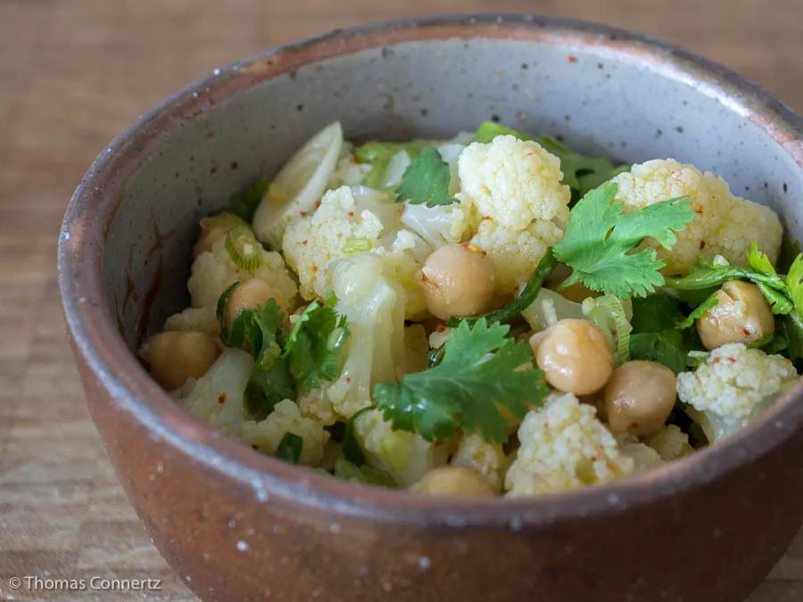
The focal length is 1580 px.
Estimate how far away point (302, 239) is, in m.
0.27
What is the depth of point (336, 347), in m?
0.24
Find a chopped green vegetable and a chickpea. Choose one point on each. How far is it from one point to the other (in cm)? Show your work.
Chopped green vegetable: at (467, 386), depth ~ 23.0 cm
Chickpea: at (574, 356), depth ~ 23.0 cm
Difference in the image plane ~ 1.6 cm
Depth difference = 23.0 - 23.0 = 0.0 cm
Distance = sqrt(difference in the image plane**2 + depth difference**2) = sqrt(1.6**2 + 0.0**2) = 1.6 cm
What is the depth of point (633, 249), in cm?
25.1
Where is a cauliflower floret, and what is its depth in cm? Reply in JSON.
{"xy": [709, 207], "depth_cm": 25.6}
